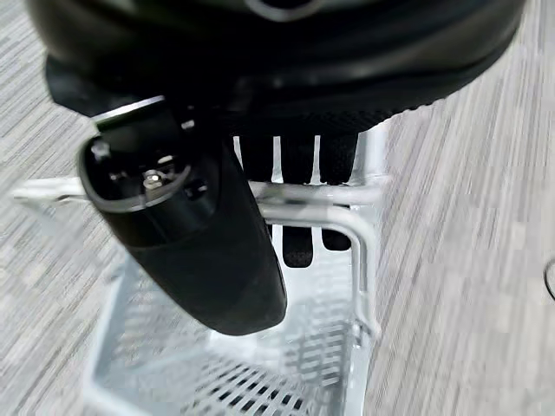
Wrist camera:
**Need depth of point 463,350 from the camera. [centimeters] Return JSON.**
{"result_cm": 55.7}

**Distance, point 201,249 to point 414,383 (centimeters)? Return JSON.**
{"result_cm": 65.5}

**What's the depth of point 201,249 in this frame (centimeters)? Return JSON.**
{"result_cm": 6.4}

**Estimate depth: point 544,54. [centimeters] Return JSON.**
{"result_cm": 92.1}

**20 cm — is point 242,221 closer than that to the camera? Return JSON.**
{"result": true}

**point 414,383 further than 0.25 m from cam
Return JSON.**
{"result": true}

